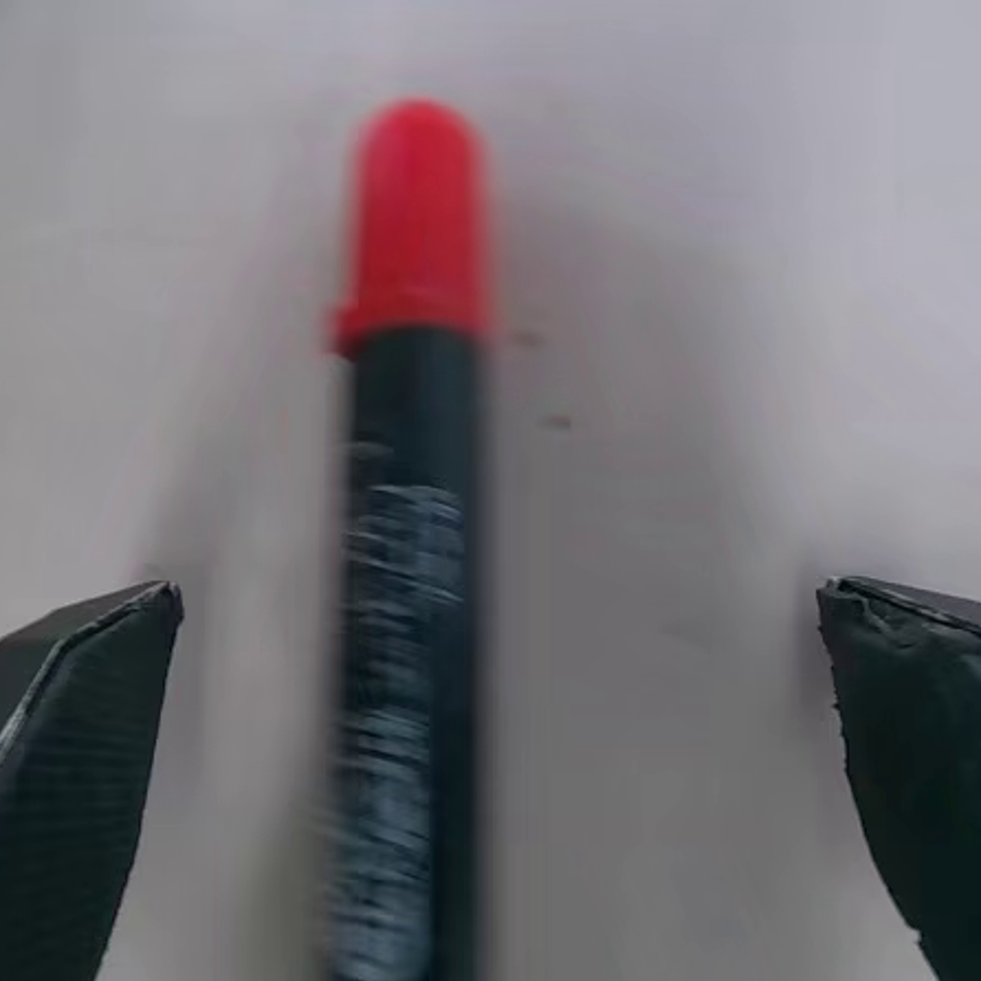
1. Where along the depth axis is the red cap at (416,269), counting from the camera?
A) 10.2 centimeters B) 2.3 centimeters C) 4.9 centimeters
A) 10.2 centimeters
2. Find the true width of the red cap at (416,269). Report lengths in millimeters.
16 millimeters
